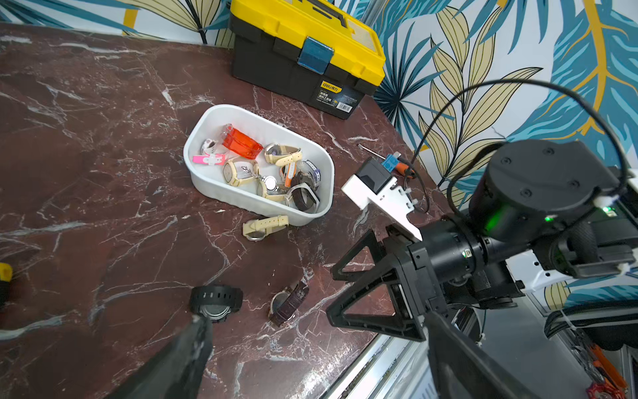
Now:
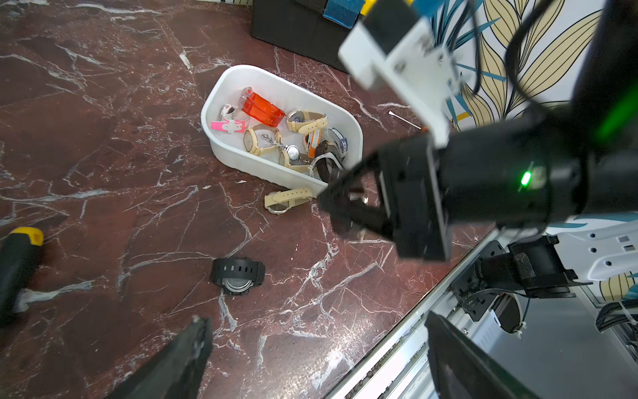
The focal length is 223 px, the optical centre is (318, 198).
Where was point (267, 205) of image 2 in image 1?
[245, 233]
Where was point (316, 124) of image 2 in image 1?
[292, 157]
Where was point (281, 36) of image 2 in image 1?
[260, 77]
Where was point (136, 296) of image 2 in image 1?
[109, 329]
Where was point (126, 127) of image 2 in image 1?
[106, 160]
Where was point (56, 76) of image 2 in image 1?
[35, 111]
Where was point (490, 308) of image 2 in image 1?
[454, 323]
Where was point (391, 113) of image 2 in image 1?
[360, 145]
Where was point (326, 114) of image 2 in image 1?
[301, 148]
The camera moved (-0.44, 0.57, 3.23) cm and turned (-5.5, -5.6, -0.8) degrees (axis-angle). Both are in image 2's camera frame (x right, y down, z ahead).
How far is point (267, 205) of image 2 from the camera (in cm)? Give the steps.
In image 1: (245, 233)
Lens distortion: small
Corrected for the turn = (245, 233) rotated by (5.5, 5.6, 0.8) degrees = (269, 210)
Shift in y = 210 - 205 = 5 px, too small to triangulate
Depth by eye ≈ 34.2 cm
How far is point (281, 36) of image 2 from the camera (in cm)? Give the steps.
In image 1: (260, 77)
Lens distortion: small, but non-square pixels can throw off triangulation
Depth by eye ≈ 48.8 cm
